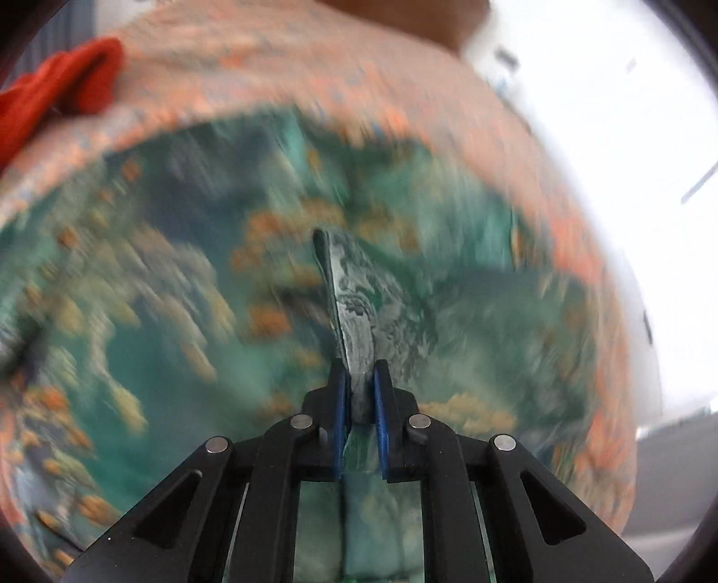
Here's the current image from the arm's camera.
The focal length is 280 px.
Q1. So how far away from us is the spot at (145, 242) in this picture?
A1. It's about 13.5cm away.

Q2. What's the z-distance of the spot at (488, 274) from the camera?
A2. Looks like 20.4cm.

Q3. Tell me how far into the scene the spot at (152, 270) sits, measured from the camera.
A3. Roughly 13.3cm from the viewpoint.

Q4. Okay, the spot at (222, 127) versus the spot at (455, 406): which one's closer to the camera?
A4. The spot at (455, 406) is closest.

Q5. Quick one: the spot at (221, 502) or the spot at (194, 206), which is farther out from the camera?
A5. That's the spot at (194, 206).

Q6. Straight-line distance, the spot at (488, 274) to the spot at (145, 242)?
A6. Just about 25.1cm.

